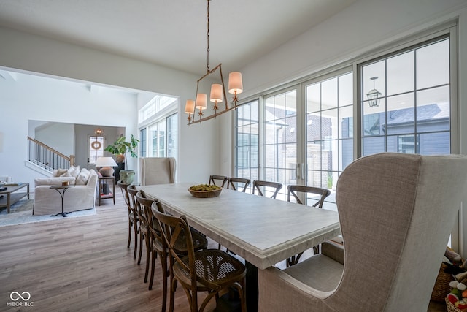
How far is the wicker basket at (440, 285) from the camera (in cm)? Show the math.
Opposite edges: (445, 263), (433, 301)
Physical size ~ 31.8 cm
Apparent size = sqrt((445 - 433)**2 + (301 - 263)**2) = 40 px
Focal length ~ 210 px
Depth = focal length * physical size / apparent size = 210 * 31.8 / 40 = 166.9 cm
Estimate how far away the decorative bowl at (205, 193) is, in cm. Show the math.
Opposite edges: (188, 191), (221, 190)
Physical size ~ 34.1 cm
Apparent size = sqrt((221 - 188)**2 + (191 - 190)**2) = 33 px
Depth = focal length * physical size / apparent size = 210 * 34.1 / 33 = 217.0 cm
